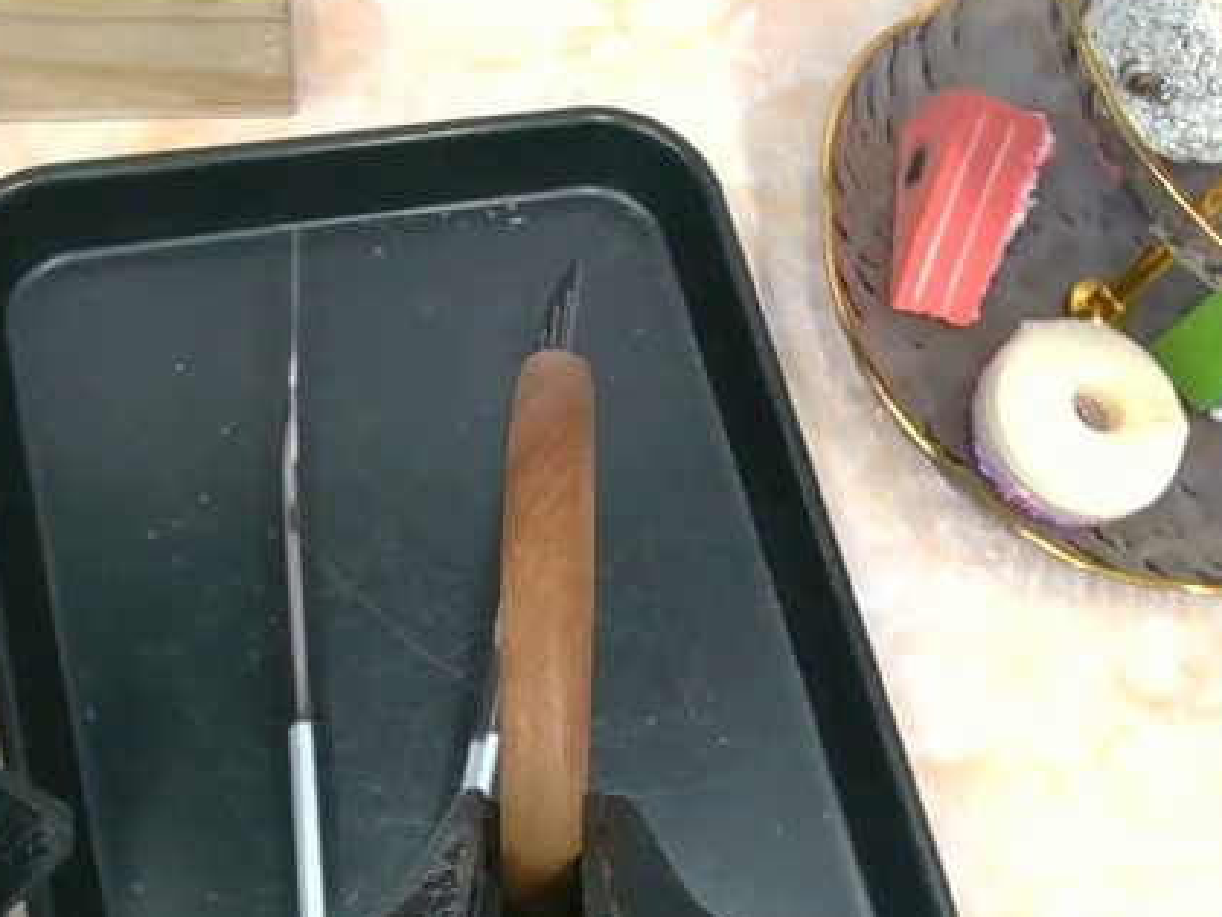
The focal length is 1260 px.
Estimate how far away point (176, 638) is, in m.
0.36
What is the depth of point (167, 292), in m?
0.39
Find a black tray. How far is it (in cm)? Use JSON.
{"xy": [114, 260], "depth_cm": 38.9}
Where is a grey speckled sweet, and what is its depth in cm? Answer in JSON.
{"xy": [1203, 91], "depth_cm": 31.1}
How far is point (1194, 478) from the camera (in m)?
0.42
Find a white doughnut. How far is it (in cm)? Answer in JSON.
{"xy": [1083, 420], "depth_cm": 41.1}
